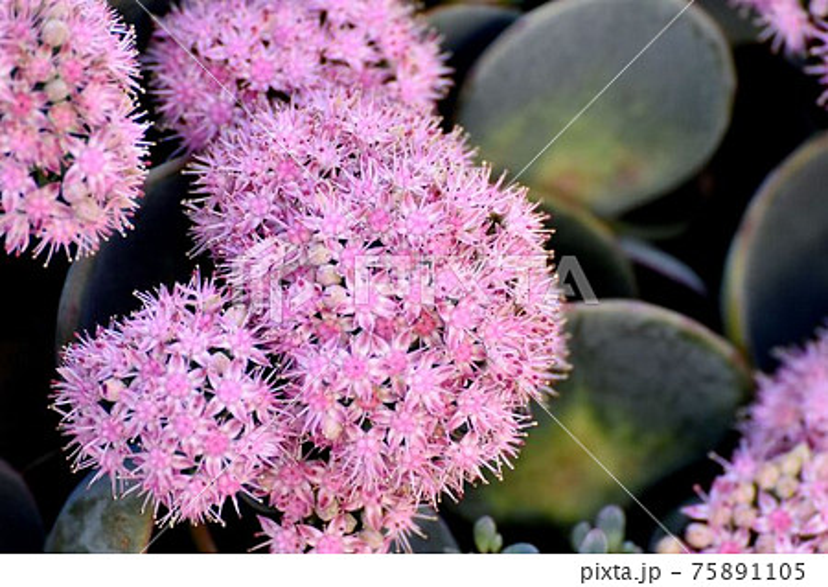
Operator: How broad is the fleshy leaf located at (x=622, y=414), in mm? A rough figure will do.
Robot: 26
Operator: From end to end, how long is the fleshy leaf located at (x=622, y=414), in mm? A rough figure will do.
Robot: 40
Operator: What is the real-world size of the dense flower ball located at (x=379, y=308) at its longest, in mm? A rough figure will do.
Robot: 51
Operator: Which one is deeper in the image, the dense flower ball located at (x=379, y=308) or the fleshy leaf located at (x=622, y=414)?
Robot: fleshy leaf
